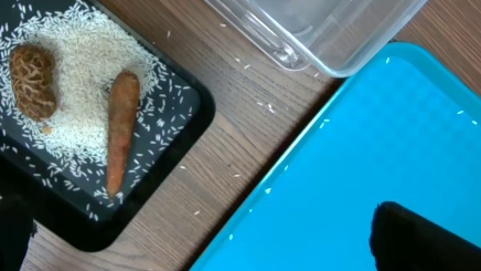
the brown food chunk @ 30,59 width ... 33 mm
the brown food chunk @ 30,59 maximum length ... 66 mm
d(the rice @ 94,49, the brown food chunk @ 30,59) ... 56 mm
